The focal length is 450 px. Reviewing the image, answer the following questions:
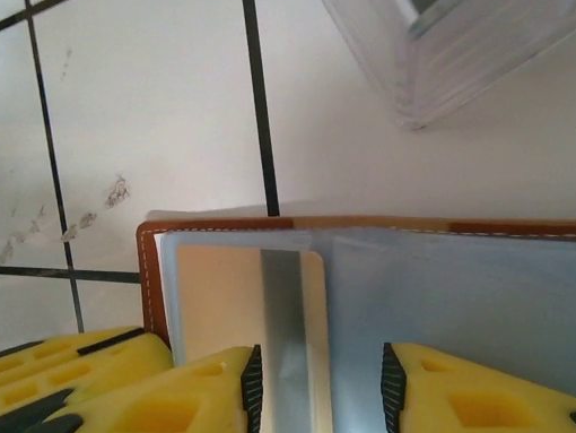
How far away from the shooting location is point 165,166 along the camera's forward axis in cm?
14.3

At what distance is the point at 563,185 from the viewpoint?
8.5 centimetres

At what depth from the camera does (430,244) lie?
3.75 inches

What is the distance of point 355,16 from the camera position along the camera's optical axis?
0.335ft

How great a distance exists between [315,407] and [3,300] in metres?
0.171

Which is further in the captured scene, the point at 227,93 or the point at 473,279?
the point at 227,93

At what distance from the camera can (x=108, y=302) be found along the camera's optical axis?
170 mm

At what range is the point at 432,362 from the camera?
8.0 cm

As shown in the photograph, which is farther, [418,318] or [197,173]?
[197,173]

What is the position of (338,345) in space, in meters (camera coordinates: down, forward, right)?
(0.032, 0.110, 0.012)

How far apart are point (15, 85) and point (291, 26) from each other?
0.130 m

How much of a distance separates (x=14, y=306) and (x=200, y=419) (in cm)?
18.4

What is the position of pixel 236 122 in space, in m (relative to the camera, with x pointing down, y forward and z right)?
(-0.026, 0.125, -0.014)

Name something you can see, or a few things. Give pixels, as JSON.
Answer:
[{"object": "clear plastic box", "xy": [471, 29]}]

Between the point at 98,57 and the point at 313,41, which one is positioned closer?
the point at 313,41

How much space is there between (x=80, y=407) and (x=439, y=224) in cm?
7.7

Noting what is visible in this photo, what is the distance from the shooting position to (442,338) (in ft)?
0.315

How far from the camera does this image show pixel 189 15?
0.421 ft
